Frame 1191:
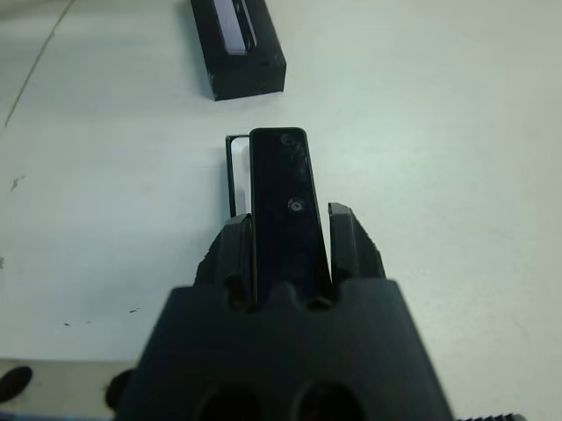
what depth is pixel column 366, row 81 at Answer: roughly 212 mm
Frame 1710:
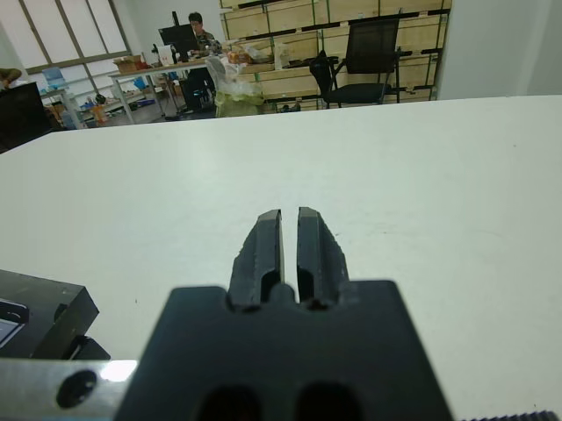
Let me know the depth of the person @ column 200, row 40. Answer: roughly 3143 mm
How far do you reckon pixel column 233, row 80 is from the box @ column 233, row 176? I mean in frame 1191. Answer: roughly 74 mm
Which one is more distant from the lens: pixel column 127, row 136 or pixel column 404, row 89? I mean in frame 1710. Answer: pixel column 404, row 89
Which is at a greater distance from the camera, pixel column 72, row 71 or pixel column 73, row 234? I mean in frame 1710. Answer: pixel column 72, row 71
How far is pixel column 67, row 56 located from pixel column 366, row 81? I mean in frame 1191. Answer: roughly 233 mm
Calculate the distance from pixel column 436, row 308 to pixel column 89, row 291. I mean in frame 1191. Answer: roughly 215 mm
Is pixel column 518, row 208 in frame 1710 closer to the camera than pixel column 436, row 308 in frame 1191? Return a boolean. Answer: false
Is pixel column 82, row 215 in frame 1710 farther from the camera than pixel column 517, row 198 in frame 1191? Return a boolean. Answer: true
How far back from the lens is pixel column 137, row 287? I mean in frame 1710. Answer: roughly 197 mm
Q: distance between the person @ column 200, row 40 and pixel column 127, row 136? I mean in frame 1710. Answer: roughly 3370 mm
